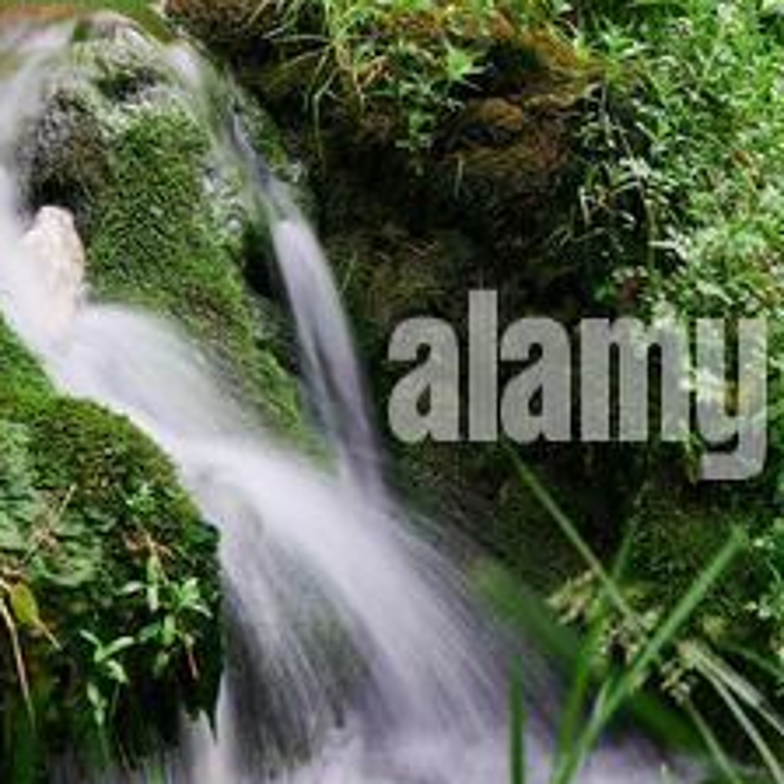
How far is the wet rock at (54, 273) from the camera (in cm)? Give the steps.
Opposite edges: (41, 207), (72, 317)
Physical size ≈ 27.1 cm
Size in pixels = √((72 − 41)² + (317 − 207)²) = 114 px
Focal length ≈ 1330 px
Distance from the camera = focal length × physical size ÷ size in pixels = 1330 × 27.1 ÷ 114 = 316.2 cm
